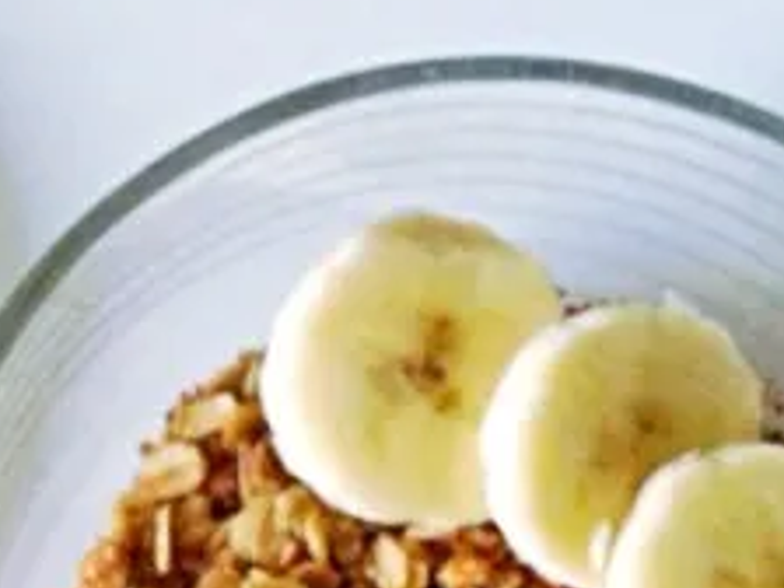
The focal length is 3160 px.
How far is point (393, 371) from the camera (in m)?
0.348
